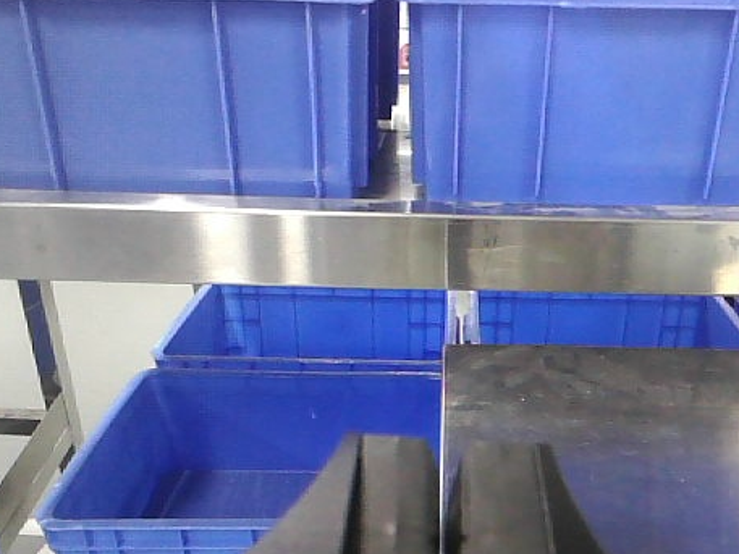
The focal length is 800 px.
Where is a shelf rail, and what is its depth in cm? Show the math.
Position in the image: (413, 244)
Edge pixels: (443, 288), (445, 214)
Apparent size = sqrt((445 - 443)^2 + (288 - 214)^2) = 74 px
Actual size ≈ 5.7 cm
Depth = focal length * actual size / apparent size = 800 * 5.7 / 74 = 61.6 cm
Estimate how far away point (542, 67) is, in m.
0.599
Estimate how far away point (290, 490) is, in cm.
112.6
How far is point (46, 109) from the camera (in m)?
0.601
